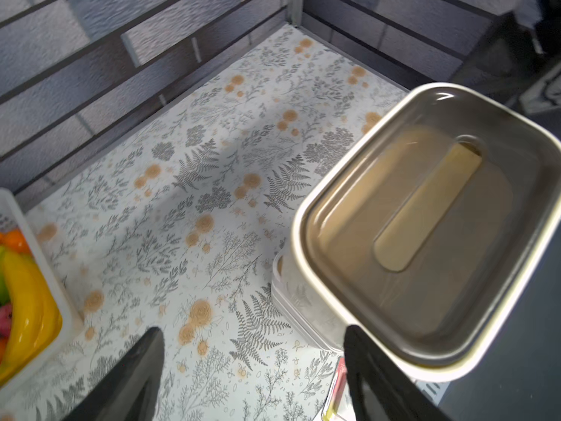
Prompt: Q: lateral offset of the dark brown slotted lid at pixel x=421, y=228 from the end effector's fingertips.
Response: 11.0 centimetres to the right

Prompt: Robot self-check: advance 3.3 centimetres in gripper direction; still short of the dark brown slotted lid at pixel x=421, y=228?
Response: yes

